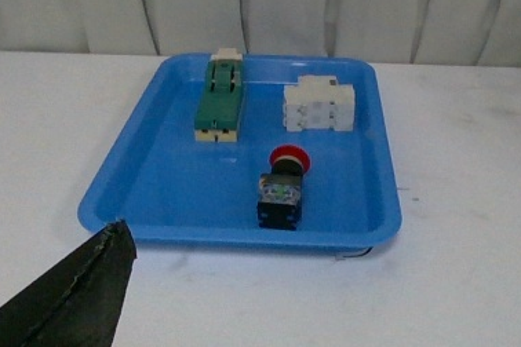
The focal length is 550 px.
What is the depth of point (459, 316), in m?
0.398
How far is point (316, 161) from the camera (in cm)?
55.4
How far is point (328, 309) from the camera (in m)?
0.402
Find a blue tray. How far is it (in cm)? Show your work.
Position in the image: (174, 189)
Endpoints: (115, 143), (390, 160)
Size in the image = √((390 − 115)² + (160 − 143)²) = 276 px
Real size ≈ 25.9 cm
Distance = focal length × real size ÷ size in the image = 550 × 25.9 ÷ 276 = 51.6 cm
